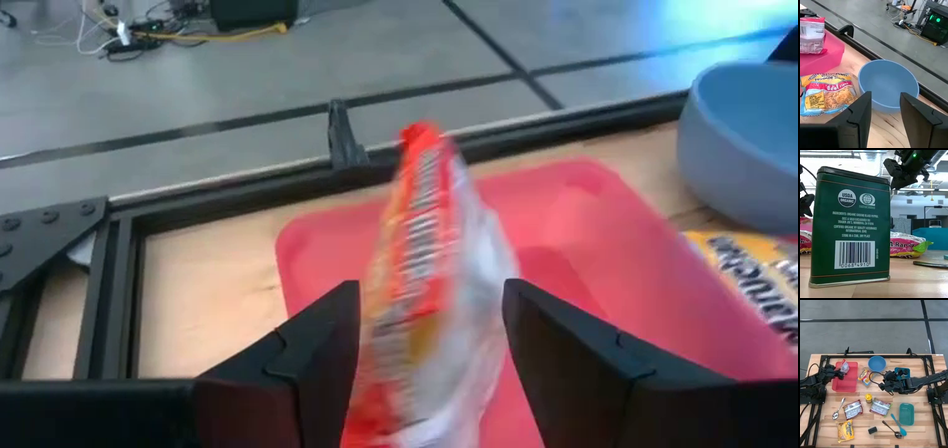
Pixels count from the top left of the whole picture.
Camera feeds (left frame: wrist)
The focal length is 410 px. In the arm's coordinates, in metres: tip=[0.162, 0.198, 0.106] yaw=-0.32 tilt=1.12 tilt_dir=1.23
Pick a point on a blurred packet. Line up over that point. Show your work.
Blurred packet: at (429, 248)
Going straight down, the gripper lands at: (435, 323)
Offset right in the image ≈ -0.001 m
Offset up in the image ≈ 0.025 m
Image right, in the arm's axes = (cos(yaw), sin(yaw)) = (cos(-0.32), sin(-0.32)) = (0.949, -0.315)
Image up, in the arm's axes = (-sin(yaw), cos(yaw)) = (0.315, 0.949)
Move = offset right · image right + offset up · image up = -0.001 · (0.949, -0.315) + 0.025 · (0.315, 0.949) = (0.007, 0.024) m
Goal = tip + move = (0.162, 0.198) + (0.007, 0.024) = (0.169, 0.222) m
Length of the move = √(0.007² + 0.024²) = 0.025 m
Lined up to begin with (within 0.02 m)? 0.025 ≥ 0.02, so no
